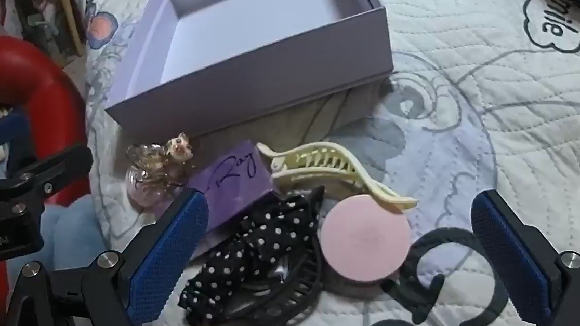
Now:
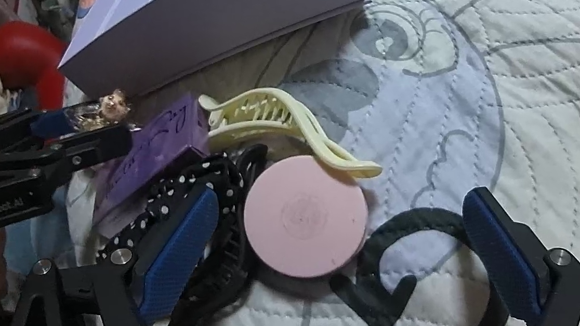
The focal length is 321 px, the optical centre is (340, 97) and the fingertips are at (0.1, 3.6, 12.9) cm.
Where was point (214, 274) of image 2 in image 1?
[296, 288]
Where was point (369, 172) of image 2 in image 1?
[408, 204]
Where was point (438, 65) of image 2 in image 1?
[447, 123]
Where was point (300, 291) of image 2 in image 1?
[360, 295]
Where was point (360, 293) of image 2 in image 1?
[404, 291]
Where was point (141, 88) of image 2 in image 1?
[188, 131]
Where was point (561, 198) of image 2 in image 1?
[537, 217]
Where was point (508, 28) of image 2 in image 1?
[498, 94]
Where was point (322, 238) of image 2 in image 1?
[382, 252]
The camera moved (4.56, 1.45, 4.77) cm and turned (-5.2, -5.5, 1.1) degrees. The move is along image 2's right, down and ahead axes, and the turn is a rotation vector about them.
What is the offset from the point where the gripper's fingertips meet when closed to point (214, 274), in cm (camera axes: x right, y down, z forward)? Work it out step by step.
Match in image 1: (296, 288)
Lens distortion: too large to triangulate
Depth by eye ~ 11.2 cm
Right of the camera ~ -5.3 cm
Down from the camera ~ 7.4 cm
Offset = (right, down, depth) - fingertips = (-5.3, 7.4, 11.2) - (0.1, 3.6, 12.9) = (-5.4, 3.8, -1.7) cm
Between the fingers? no
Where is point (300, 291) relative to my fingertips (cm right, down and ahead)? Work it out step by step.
Match in image 1: (360, 295)
Lens distortion: too large to triangulate
Depth by eye ~ 11.8 cm
Right of the camera ~ -1.7 cm
Down from the camera ~ 8.3 cm
Offset = (right, down, depth) - fingertips = (-1.7, 8.3, 11.8) - (0.1, 3.6, 12.9) = (-1.8, 4.7, -1.1) cm
Between the fingers? no
